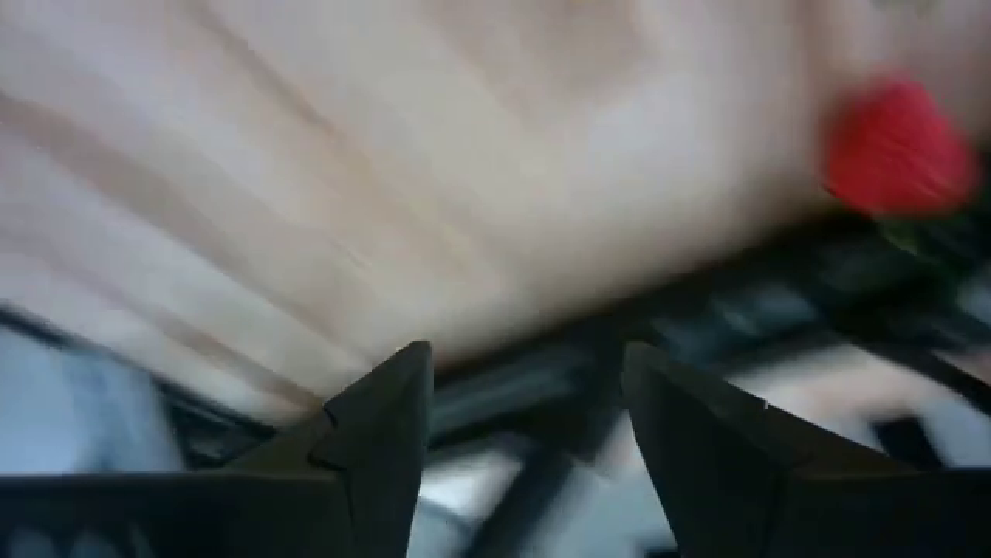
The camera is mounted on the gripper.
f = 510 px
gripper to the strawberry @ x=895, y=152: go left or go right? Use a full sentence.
The strawberry @ x=895, y=152 lies to the gripper's right.
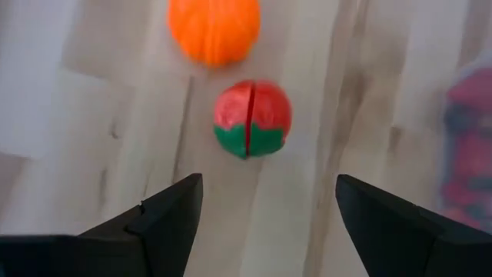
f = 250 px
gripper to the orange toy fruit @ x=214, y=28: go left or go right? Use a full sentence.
The orange toy fruit @ x=214, y=28 lies to the gripper's left.
